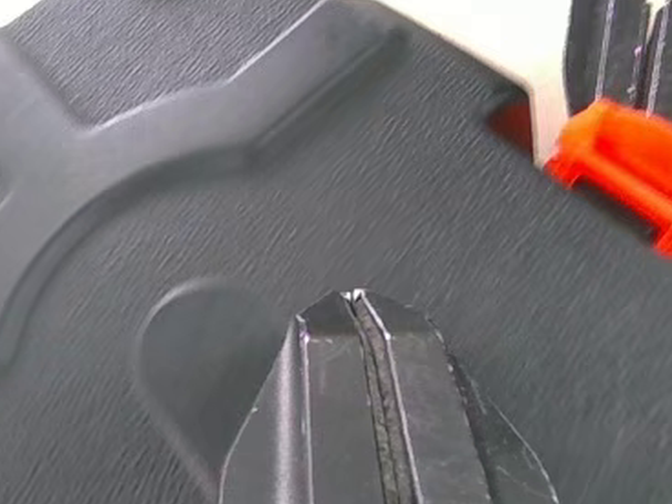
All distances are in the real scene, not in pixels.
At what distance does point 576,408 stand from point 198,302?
0.196ft

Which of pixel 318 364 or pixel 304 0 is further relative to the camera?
pixel 304 0

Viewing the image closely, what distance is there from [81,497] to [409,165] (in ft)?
0.246

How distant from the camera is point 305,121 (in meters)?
0.129

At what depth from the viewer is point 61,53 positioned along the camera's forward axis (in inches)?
6.16

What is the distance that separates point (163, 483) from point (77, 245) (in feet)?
0.171

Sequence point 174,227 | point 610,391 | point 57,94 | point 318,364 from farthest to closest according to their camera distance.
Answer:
point 57,94 → point 174,227 → point 610,391 → point 318,364

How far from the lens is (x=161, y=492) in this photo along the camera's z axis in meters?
0.094

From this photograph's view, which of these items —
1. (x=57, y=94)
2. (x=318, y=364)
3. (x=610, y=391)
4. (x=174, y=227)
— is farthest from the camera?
(x=57, y=94)

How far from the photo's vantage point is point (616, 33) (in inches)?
5.26

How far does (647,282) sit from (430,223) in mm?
34

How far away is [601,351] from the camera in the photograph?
0.104 m

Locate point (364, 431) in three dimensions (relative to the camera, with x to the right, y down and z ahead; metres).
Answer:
(0.003, 0.017, 0.066)

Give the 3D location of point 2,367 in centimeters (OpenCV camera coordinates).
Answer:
(-5.5, 1.9, 11.5)

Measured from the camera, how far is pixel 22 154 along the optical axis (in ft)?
0.462

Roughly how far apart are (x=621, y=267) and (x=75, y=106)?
0.107 metres

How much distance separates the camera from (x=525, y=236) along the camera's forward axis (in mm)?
117

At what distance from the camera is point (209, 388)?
10.5cm

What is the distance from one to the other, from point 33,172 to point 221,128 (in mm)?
39

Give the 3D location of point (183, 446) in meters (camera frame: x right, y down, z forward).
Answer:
(-0.021, 0.027, 0.099)

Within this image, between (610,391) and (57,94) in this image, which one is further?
(57,94)

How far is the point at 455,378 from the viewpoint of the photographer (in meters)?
0.079

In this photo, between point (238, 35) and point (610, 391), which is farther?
point (238, 35)
